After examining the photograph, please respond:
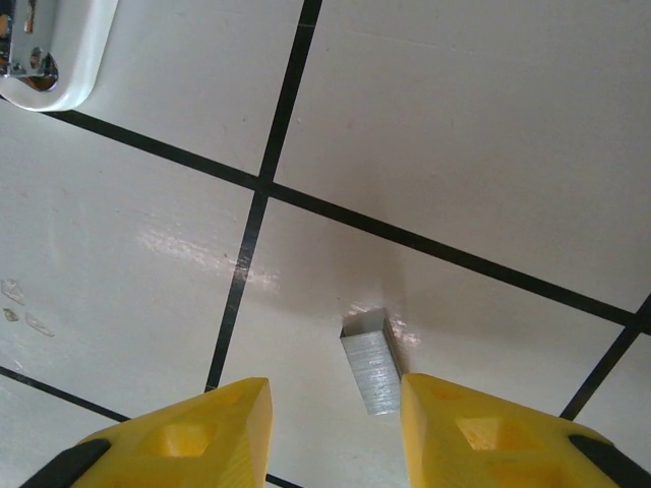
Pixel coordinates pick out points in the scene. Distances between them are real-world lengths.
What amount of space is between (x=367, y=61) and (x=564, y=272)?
2.72 inches

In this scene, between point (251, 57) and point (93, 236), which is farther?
point (93, 236)

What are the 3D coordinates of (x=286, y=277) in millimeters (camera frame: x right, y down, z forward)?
(-11, 8, 111)

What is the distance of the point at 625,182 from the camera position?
88mm

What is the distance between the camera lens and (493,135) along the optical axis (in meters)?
0.09

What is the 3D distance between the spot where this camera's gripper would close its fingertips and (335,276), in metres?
0.03

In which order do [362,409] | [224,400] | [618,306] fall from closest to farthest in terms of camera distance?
[224,400] → [618,306] → [362,409]

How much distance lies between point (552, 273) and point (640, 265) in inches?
0.75

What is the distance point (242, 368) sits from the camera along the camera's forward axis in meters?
0.13

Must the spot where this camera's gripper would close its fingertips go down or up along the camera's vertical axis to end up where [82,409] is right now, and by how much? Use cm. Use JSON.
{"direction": "down", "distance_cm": 2.4}

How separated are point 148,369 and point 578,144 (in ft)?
0.45

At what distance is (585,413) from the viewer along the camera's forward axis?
110 millimetres

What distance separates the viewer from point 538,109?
0.283ft

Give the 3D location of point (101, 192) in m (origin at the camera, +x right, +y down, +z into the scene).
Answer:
(-0.063, -0.016, 0.112)

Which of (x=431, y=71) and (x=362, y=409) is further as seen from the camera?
(x=362, y=409)

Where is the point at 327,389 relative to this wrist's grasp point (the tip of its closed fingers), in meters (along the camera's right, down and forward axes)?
(-0.002, 0.009, 0.030)

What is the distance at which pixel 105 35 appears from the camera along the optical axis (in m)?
0.10

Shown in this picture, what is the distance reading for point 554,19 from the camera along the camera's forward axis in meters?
0.08

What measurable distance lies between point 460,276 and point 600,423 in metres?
0.06

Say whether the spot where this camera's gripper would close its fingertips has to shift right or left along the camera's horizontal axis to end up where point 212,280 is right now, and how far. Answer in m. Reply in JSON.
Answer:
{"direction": "left", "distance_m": 0.035}

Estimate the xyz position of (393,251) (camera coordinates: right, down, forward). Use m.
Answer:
(0.017, 0.001, 0.104)

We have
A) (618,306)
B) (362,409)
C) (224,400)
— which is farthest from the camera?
(362,409)

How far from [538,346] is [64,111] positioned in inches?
5.53

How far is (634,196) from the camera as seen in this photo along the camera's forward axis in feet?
0.29

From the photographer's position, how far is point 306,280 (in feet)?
0.36

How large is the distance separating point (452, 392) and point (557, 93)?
66 mm
